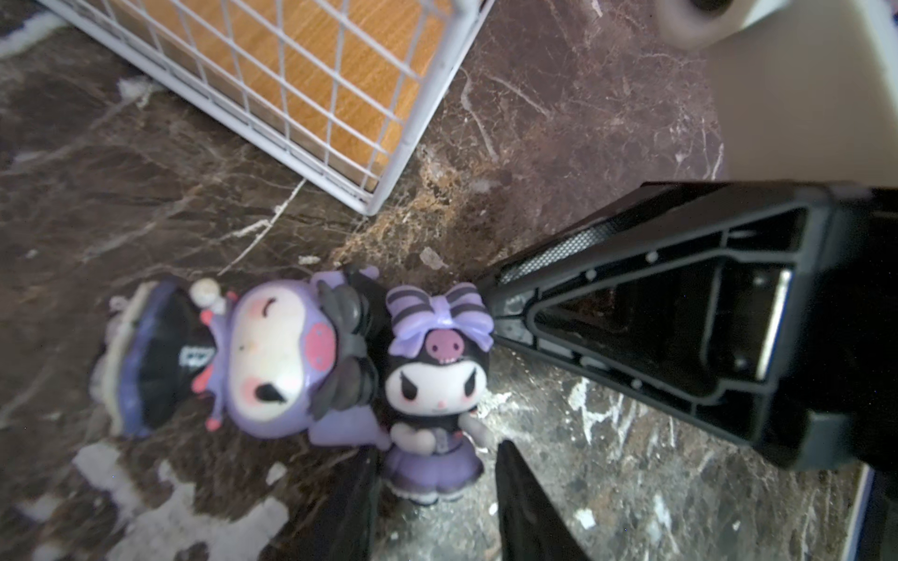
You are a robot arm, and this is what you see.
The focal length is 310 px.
Estimate the sideways and vertical offset of the purple figurine at (438, 357) from the gripper's line of sight. Use centimeters. A rough figure will do. Return JSON. Positive means right and down.
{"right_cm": 0, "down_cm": -3}
what is distance of the purple figurine at (438, 357) to the camera
Use centimeters. A rough figure will do. Return JSON.
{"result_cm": 9}
